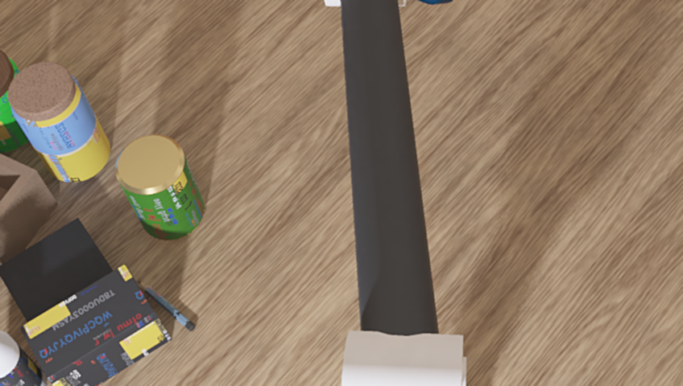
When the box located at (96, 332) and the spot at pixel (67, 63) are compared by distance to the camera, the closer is the box located at (96, 332).
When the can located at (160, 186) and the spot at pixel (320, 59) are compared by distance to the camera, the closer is the can located at (160, 186).
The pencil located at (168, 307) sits 114.3 cm from the camera.
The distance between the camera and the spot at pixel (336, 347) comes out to 111.0 cm.
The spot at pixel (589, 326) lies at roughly 109.4 cm from the camera.
